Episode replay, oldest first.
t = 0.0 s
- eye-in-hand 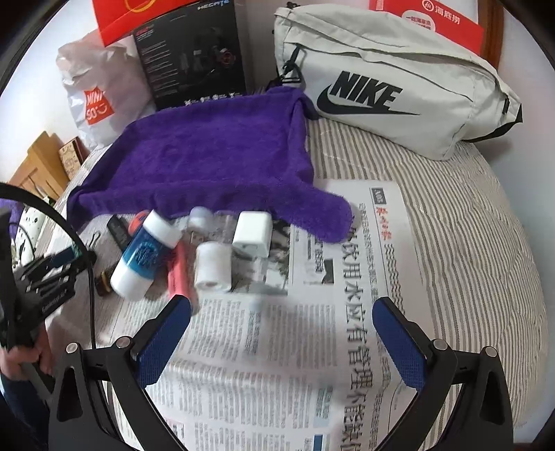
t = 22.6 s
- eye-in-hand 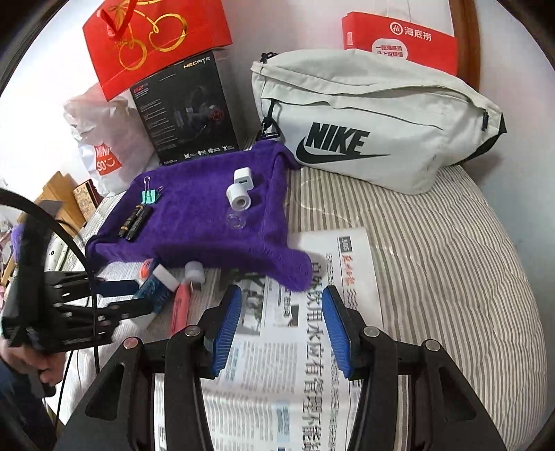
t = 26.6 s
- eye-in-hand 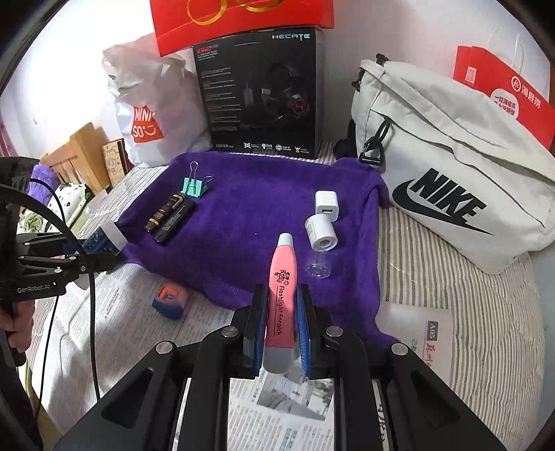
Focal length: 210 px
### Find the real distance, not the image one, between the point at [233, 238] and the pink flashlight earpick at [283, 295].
~15.2 cm

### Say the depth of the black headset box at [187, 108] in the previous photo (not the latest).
~34.6 cm

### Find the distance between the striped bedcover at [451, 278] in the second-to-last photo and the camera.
~18.3 cm

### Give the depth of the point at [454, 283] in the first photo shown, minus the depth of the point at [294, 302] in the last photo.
3.5 cm

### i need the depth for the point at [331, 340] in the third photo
~7.4 cm

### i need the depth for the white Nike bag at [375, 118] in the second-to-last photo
~22.4 cm

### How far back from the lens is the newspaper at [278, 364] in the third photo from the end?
~12.8 cm

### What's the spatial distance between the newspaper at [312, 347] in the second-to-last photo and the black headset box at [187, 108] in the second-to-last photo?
~45.6 cm

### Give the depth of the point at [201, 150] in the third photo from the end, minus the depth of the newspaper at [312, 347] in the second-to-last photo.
9.4 cm

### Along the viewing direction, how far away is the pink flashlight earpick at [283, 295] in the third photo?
~11.6 cm

